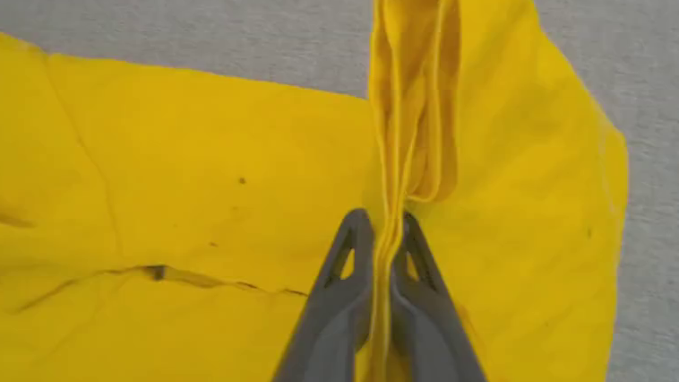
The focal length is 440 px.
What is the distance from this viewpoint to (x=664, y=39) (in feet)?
0.601

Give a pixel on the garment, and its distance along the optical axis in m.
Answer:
[147,155], 0.201 m

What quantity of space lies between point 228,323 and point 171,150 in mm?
79

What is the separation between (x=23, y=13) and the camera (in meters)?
0.248

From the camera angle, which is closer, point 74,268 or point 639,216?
point 639,216

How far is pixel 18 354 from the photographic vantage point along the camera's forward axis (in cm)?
19.8

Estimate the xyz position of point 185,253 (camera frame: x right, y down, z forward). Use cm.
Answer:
(-6.4, 2.6, 19.0)

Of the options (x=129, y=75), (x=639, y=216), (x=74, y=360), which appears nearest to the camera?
(x=639, y=216)

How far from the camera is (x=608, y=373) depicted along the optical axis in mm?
159

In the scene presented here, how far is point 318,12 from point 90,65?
0.115 metres

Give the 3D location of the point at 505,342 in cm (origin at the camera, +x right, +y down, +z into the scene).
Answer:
(5.8, 5.3, 15.1)

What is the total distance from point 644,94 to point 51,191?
0.262 m

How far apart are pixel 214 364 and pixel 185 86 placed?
0.403ft

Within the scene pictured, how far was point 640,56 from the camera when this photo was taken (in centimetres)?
18.3

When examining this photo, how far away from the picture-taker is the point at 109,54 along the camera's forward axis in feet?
0.752

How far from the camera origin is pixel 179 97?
207mm

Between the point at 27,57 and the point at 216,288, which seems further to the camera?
the point at 27,57

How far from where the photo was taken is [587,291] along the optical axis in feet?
0.508
